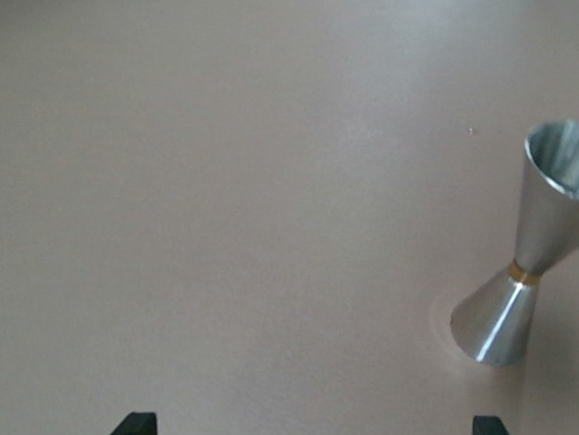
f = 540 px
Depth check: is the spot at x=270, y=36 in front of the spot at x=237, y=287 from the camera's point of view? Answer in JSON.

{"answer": false}

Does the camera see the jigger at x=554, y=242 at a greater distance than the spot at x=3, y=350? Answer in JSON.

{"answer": false}

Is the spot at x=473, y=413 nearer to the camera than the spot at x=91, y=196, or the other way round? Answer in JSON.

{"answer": "spot at x=473, y=413"}

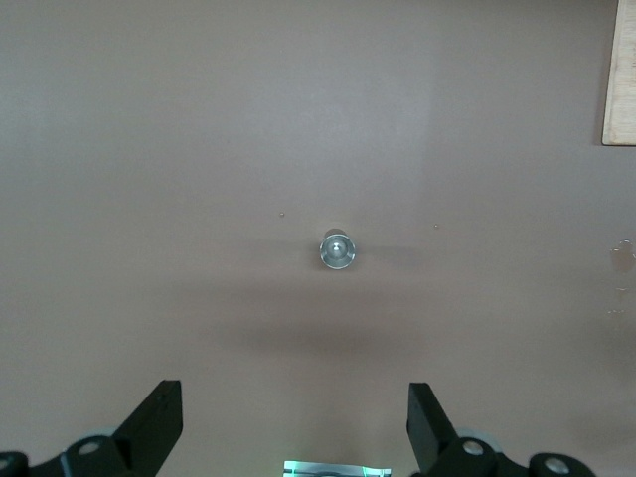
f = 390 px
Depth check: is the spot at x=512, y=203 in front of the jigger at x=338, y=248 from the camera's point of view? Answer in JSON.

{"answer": false}

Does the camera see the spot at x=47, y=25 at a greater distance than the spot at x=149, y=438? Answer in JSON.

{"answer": true}

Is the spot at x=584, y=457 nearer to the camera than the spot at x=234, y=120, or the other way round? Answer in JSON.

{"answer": "spot at x=234, y=120"}

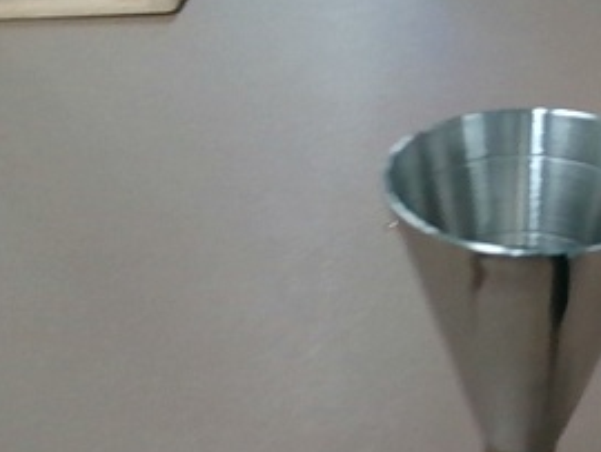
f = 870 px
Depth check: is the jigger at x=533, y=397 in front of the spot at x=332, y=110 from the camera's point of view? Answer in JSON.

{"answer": true}

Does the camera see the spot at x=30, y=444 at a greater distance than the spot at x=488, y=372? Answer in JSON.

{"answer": true}

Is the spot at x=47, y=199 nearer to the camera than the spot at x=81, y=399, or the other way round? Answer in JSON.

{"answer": "spot at x=81, y=399"}

